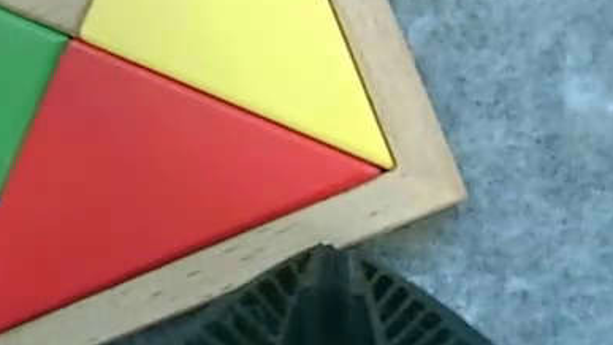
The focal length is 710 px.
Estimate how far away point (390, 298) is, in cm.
10.8
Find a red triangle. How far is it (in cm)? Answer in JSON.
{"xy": [137, 171], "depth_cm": 13.8}
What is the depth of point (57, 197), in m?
0.14
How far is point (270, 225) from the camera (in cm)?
13.4
